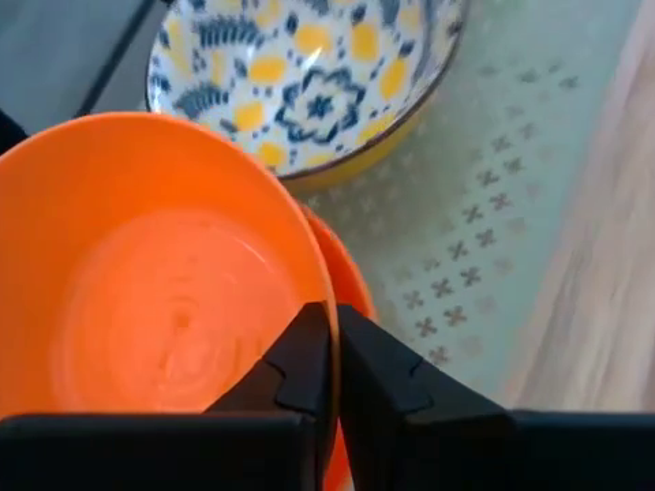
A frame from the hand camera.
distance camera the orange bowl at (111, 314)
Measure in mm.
141mm
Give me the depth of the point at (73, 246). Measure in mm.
140mm
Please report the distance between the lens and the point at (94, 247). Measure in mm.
144mm
